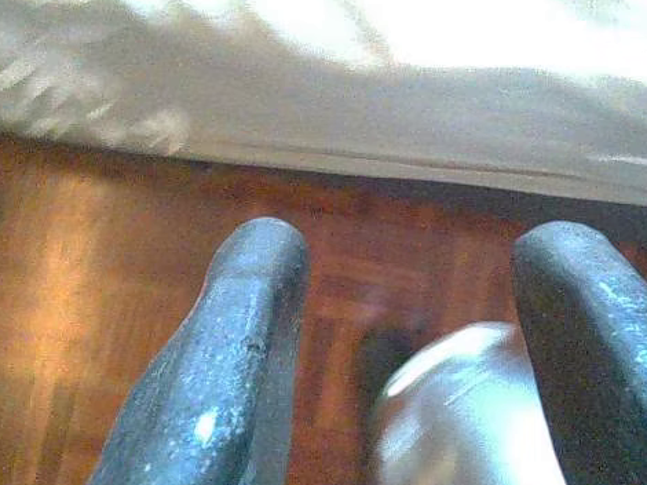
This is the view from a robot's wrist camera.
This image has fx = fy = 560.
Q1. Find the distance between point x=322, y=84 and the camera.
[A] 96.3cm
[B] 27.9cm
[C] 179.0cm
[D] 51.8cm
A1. [B]

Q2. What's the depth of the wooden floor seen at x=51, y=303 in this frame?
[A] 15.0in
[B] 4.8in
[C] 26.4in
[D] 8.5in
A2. [C]

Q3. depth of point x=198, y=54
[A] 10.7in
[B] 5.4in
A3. [A]

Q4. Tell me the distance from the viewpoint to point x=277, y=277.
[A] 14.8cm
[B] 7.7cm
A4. [B]

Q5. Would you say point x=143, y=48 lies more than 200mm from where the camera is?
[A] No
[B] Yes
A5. [B]

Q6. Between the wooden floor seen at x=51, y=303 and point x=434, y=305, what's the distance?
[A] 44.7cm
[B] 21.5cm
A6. [A]

